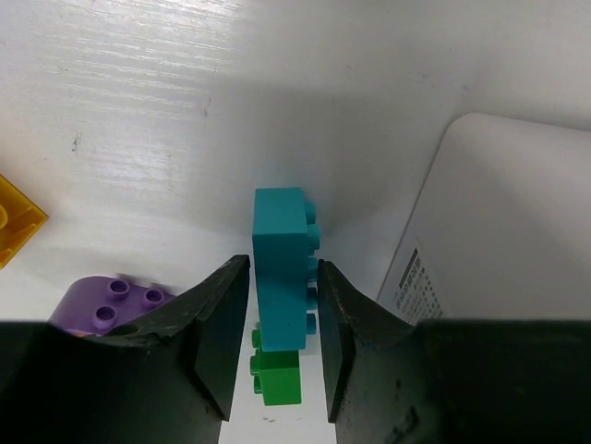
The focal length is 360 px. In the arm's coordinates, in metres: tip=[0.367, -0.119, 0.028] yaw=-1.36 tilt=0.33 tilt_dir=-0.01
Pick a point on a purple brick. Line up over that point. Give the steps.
Purple brick: pixel (97, 304)
Spot straight below the gripper: (280, 265)
Error right in the image ≈ -0.080 m
Error up in the image ≈ -0.018 m
Image right, in the arm's axes = (cos(yaw), sin(yaw)) = (cos(-1.36), sin(-1.36)) = (0.209, -0.978)
Image up, in the arm's axes = (-sin(yaw), cos(yaw)) = (0.978, 0.209)
Move = error right × image right + error up × image up = -0.080 × (0.209, -0.978) + (-0.018) × (0.978, 0.209) = (-0.034, 0.074) m
New position = tip + move = (0.367, -0.119) + (-0.034, 0.074) = (0.333, -0.045) m
Distance to move = √((-0.034)² + 0.074²) = 0.081 m
Lined up to begin with (within 0.02 m)? 0.081 ≥ 0.02, so no
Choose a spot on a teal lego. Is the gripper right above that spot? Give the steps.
Teal lego: pixel (286, 231)
Spot straight below the gripper: (280, 265)
Error right in the image ≈ 0.002 m
Error up in the image ≈ 0.027 m
Image right, in the arm's axes = (cos(yaw), sin(yaw)) = (cos(-1.36), sin(-1.36)) = (0.209, -0.978)
Image up, in the arm's axes = (-sin(yaw), cos(yaw)) = (0.978, 0.209)
Move = error right × image right + error up × image up = 0.002 × (0.209, -0.978) + 0.027 × (0.978, 0.209) = (0.027, 0.004) m
New position = tip + move = (0.367, -0.119) + (0.027, 0.004) = (0.394, -0.115) m
Distance to move = √(0.027² + 0.004²) = 0.027 m
Lined up (within 0.02 m)? 0.027 ≥ 0.02, so no
